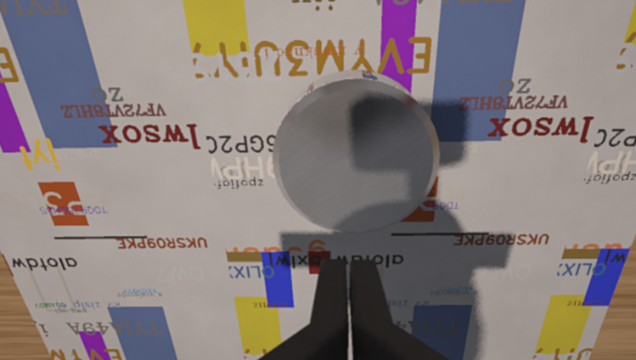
<question>Of the surface at column 581, row 181 and the can at column 355, row 152, which lies nearer to the camera?</question>
<answer>can at column 355, row 152</answer>
<question>distance from camera to the surface at column 226, row 261 (m)? No need to be exact. Just the number.</question>
<answer>0.25</answer>
<question>Say which is nearer to the lens: the surface at column 481, row 47 or the surface at column 119, row 157.</question>
<answer>surface at column 481, row 47</answer>
<question>Compute the depth of the surface at column 233, row 134 in camera coordinates. Answer in m. No need to be exact. Just the number.</question>
<answer>0.21</answer>
<question>What's the range from the camera to the surface at column 304, row 120 (m)? No need to be exact. Just the number.</question>
<answer>0.17</answer>
